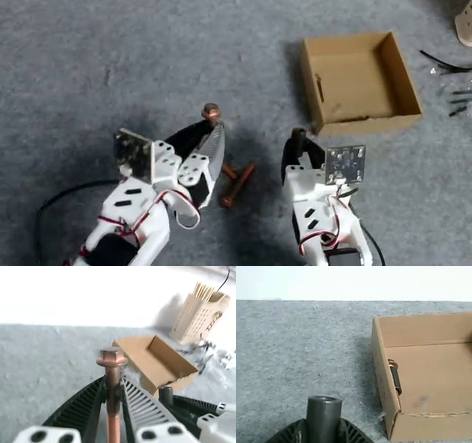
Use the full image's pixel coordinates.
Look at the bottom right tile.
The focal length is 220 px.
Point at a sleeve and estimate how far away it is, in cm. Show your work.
Pixel: (322, 430)
Endpoints: (305, 430), (338, 433)
Size in the image = sqrt((338 - 305)**2 + (433 - 430)**2) = 33 px
Actual size ~ 1.8 cm
Distance = focal length * actual size / size in the image = 220 * 1.8 / 33 = 12.0 cm
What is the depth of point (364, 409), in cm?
24.4
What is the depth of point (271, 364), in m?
0.307
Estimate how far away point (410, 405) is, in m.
0.243
